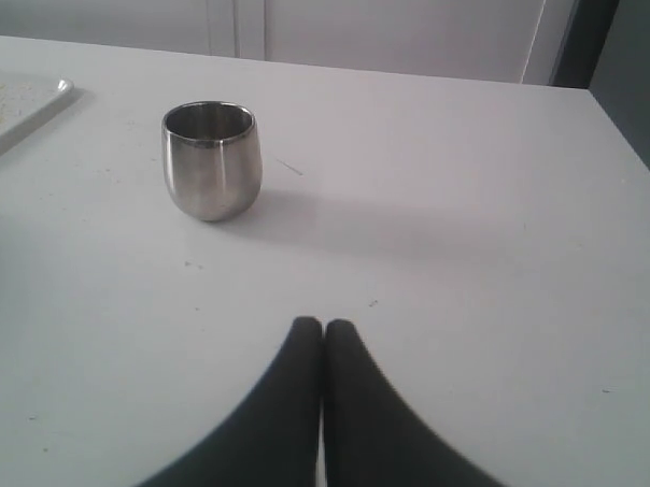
1. Tell me how far into the scene point (x=199, y=138) sits, measured from the camera.
From where the picture was taken, point (x=199, y=138) is about 16.4 in away.
2. Tell me how far into the scene the tray at (x=24, y=104) sits, measured from the camera.
From where the picture was taken, the tray at (x=24, y=104) is about 21.7 in away.
3. Tell me how far into the scene the small steel cup at (x=212, y=161) sits, measured from the camera.
From where the picture was taken, the small steel cup at (x=212, y=161) is about 14.4 in away.
4. Tell me how far into the scene point (x=28, y=403) sits, measured from the camera.
From where the picture was taken, point (x=28, y=403) is about 11.6 in away.
5. Tell me how far into the scene point (x=591, y=203) sits, measured from the camera.
From where the picture was taken, point (x=591, y=203) is about 18.2 in away.
6. Tell me how far into the scene point (x=140, y=223) sits, measured from the camera.
From where the picture was taken, point (x=140, y=223) is about 16.4 in away.
